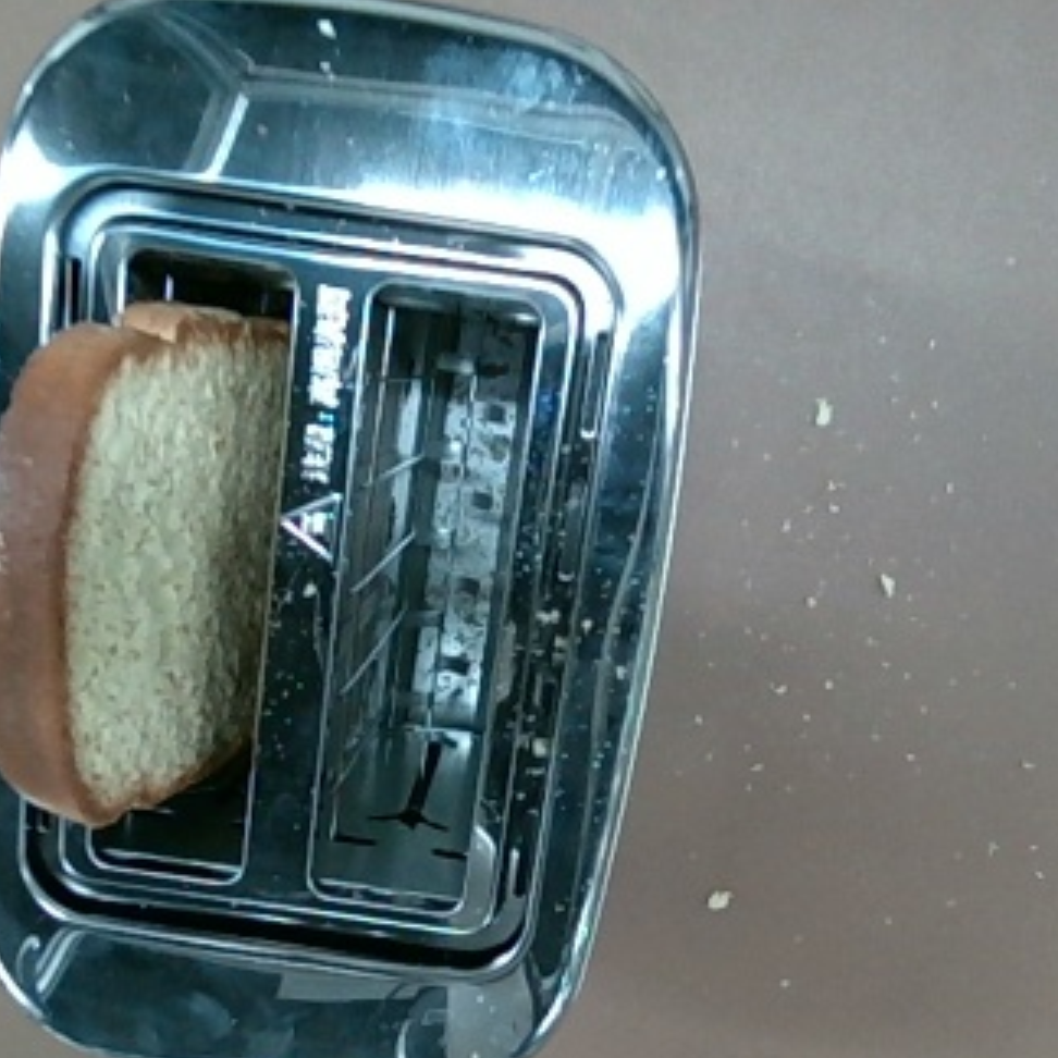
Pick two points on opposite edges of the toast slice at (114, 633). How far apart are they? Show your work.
Physical size ~ 10.6 cm
Edges: (94, 825), (149, 305)
Apparent size = sqrt((149 - 94)**2 + (825 - 305)**2) = 523 px
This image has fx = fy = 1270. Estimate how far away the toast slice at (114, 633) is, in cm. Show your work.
Distance from the camera = focal length * physical size / apparent size = 1270 * 10.6 / 523 = 25.7 cm
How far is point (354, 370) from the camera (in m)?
0.26
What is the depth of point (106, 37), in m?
0.25
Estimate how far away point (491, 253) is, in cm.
25.7
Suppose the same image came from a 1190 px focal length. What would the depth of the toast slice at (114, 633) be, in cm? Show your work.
Distance from the camera = focal length * physical size / apparent size = 1190 * 10.6 / 523 = 24.1 cm
